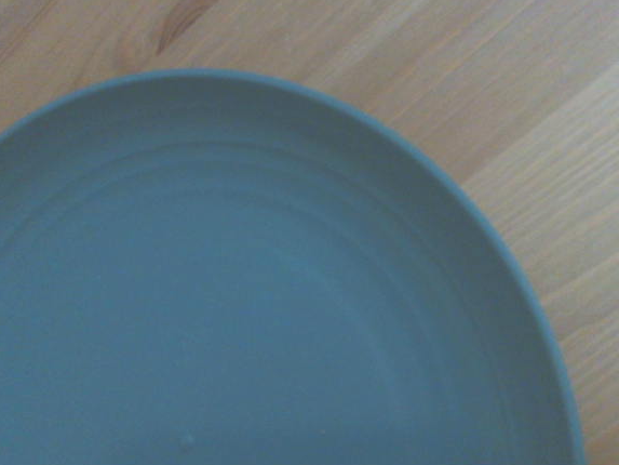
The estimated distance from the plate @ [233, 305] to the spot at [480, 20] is 4.1 inches.
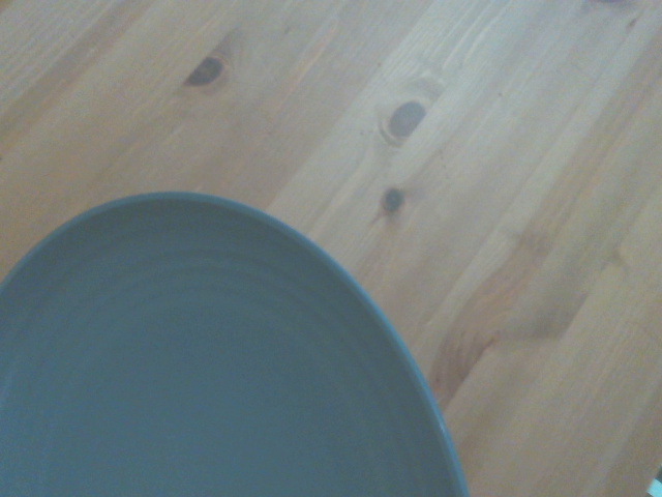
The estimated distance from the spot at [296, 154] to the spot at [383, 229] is 3.1 inches.
